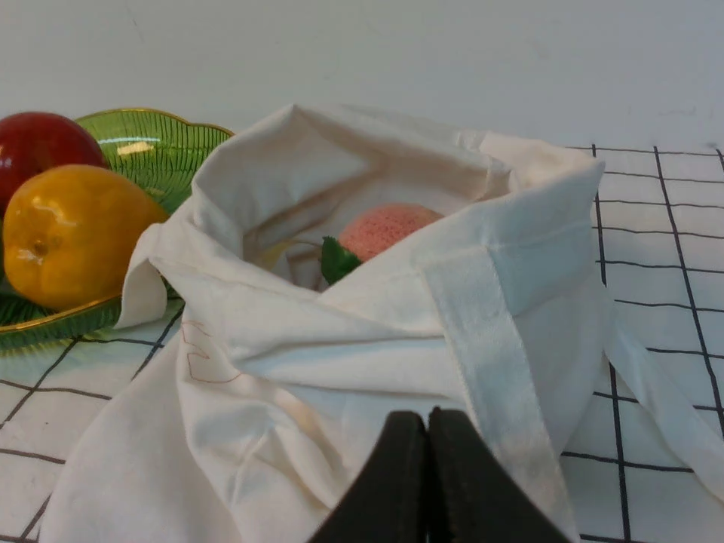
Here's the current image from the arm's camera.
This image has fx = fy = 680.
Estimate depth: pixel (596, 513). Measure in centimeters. About 28.4 centimeters
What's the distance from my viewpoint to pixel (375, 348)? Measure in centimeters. About 23.0 centimeters
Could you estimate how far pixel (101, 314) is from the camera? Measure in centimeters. About 37.0 centimeters
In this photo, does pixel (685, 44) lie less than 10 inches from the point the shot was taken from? No
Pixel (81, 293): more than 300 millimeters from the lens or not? Yes
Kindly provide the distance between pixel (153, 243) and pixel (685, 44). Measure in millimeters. About 426 millimeters
